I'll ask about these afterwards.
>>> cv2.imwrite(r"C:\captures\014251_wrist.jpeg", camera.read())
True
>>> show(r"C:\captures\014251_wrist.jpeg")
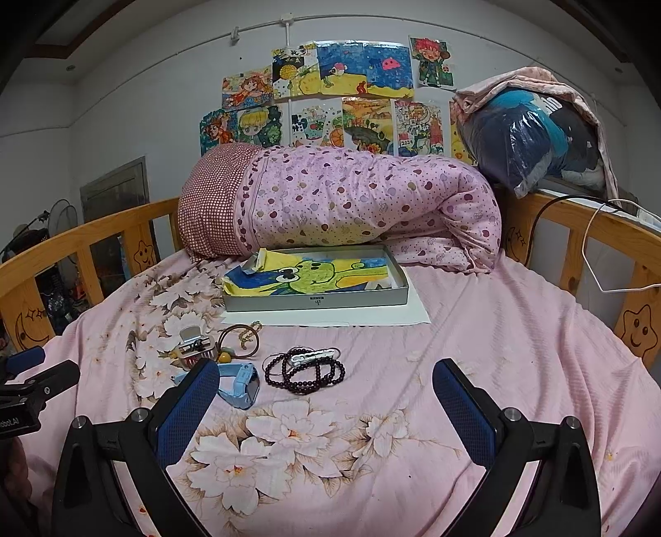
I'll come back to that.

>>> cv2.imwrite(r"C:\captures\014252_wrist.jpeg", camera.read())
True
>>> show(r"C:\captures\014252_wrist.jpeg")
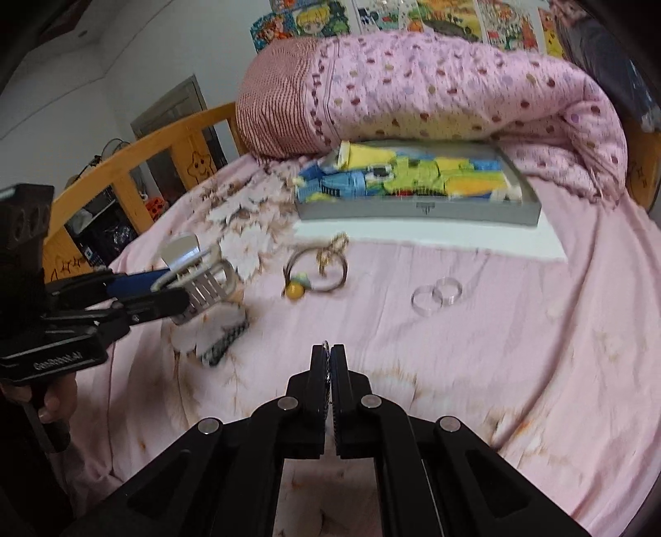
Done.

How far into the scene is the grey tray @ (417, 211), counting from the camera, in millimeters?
Around 298 mm.

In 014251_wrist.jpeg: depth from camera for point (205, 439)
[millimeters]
Point (205, 439) sits about 211 mm away.

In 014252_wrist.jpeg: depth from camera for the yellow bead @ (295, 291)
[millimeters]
It's roughly 249 mm from the lens.

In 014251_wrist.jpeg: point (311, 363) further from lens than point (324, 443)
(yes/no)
Yes

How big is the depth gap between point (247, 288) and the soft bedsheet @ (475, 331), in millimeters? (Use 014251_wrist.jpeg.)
Point (247, 288) is farther by 215 mm.

